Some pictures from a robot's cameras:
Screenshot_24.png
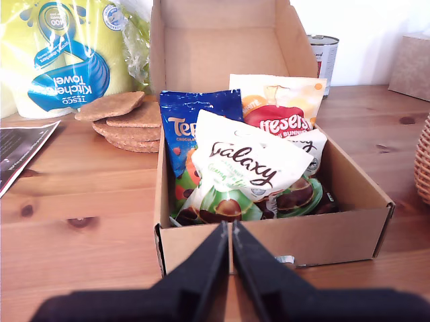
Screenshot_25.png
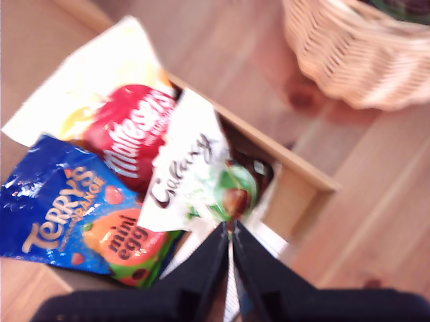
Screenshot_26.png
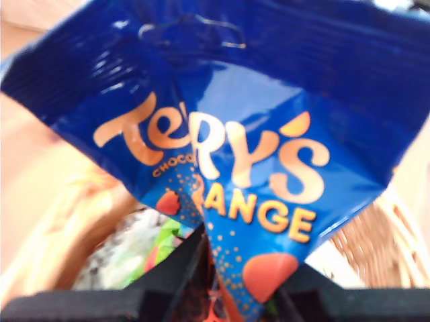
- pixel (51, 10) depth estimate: 13.4 in
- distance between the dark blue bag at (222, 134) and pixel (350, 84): 1.3 in
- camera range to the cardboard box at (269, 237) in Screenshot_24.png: 9.8 in
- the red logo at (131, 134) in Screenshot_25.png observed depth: 10.0 in
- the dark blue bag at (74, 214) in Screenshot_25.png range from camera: 10.3 in
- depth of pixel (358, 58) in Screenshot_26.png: 2.5 in
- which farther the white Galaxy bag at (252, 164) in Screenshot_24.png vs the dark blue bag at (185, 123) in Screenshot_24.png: the dark blue bag
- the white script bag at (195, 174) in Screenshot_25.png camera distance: 9.7 in
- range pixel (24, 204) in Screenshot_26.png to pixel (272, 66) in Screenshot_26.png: 9.8 in
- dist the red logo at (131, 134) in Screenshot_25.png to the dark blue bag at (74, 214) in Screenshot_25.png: 3.3 in
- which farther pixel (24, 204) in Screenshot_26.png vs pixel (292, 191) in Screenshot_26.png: pixel (24, 204) in Screenshot_26.png
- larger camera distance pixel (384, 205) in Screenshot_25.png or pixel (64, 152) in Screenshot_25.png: pixel (384, 205) in Screenshot_25.png
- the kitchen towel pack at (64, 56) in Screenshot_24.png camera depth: 20.1 in
